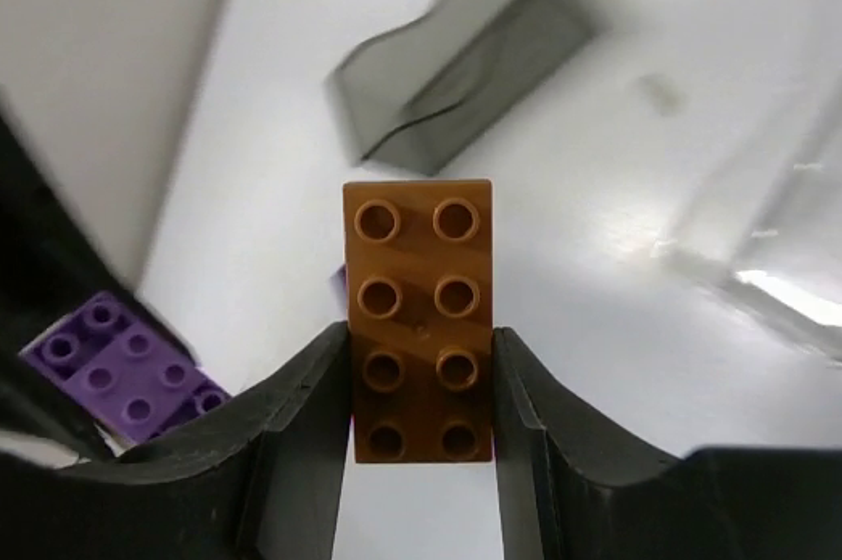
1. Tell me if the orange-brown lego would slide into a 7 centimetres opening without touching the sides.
yes
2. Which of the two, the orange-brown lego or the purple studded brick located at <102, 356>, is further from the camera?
purple studded brick
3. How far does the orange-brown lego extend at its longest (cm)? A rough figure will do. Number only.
6
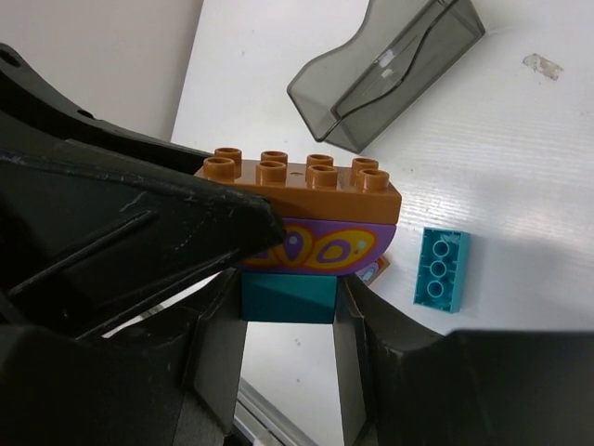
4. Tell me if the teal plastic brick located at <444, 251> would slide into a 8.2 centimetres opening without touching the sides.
yes
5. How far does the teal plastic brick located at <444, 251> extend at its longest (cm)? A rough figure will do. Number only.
6
